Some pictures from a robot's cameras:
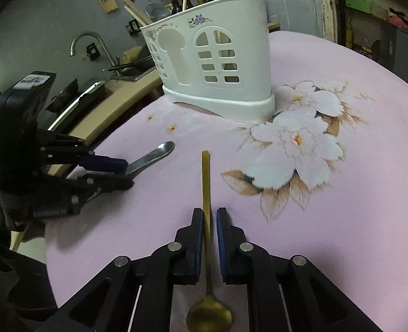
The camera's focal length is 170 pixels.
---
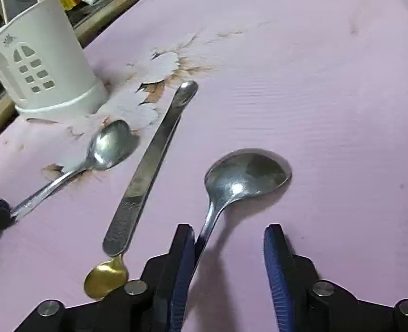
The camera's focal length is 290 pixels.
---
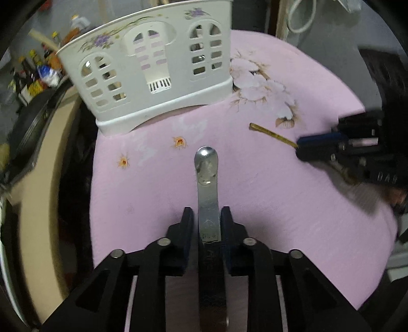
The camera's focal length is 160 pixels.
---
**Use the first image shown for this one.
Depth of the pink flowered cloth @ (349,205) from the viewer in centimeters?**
9.6 cm.

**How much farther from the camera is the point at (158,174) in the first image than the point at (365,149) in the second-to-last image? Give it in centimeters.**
2.5 cm.

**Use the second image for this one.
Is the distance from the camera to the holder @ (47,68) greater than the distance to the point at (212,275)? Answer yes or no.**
Yes.

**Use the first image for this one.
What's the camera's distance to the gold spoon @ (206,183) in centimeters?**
14.4 cm.

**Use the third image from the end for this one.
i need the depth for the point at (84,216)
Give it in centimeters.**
16.3 cm.

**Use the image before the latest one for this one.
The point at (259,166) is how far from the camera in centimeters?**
15.3 cm.

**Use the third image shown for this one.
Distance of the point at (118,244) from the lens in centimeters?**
11.3 cm.

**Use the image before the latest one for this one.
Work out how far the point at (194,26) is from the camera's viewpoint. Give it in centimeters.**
32.8 cm.

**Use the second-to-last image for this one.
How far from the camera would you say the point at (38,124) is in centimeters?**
32.2 cm.

